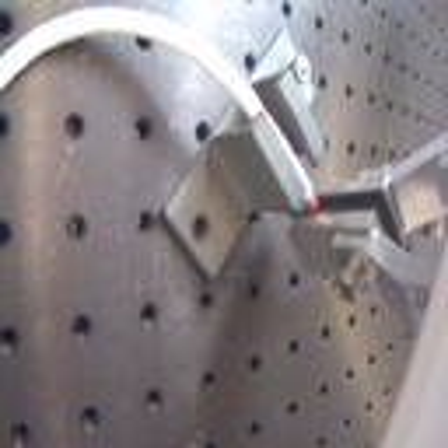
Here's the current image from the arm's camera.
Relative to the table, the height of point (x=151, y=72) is 0 mm.
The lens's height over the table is 116 mm.
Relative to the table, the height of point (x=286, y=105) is 25 mm.
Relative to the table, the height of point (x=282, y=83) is 26 mm.
